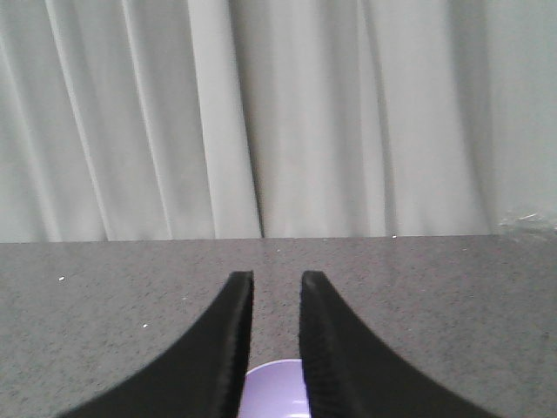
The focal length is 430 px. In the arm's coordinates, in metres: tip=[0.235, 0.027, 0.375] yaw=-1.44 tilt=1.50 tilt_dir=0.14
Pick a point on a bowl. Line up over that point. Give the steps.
Bowl: pixel (277, 393)
Spot straight below the gripper: below the picture
Gap right in the picture ≈ -0.022 m
Gap up in the picture ≈ 0.216 m
Picture right, in the arm's axes = (cos(yaw), sin(yaw)) = (cos(-1.44), sin(-1.44)) = (0.130, -0.991)
Picture up, in the arm's axes = (-sin(yaw), cos(yaw)) = (0.991, 0.130)
Move = gap right × picture right + gap up × picture up = -0.022 × (0.130, -0.991) + 0.216 × (0.991, 0.130) = (0.211, 0.050) m
Target = tip + move = (0.235, 0.027) + (0.211, 0.050) = (0.446, 0.077) m
Distance to move = √(0.211² + 0.050²) = 0.217 m
Lined up before moving (within 0.02 m)? 0.217 ≥ 0.02, so no
